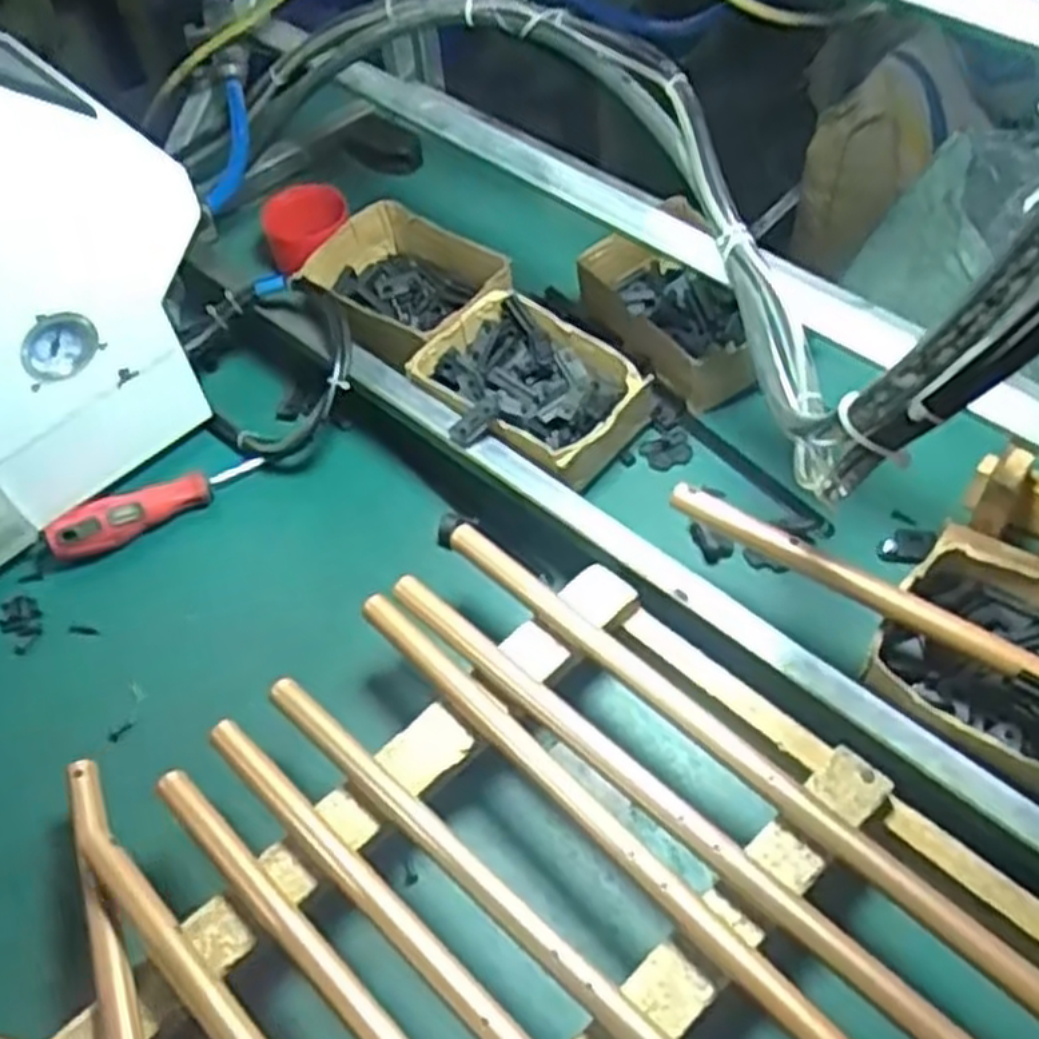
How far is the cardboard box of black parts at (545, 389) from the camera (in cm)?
70.0
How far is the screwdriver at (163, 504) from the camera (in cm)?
69.1
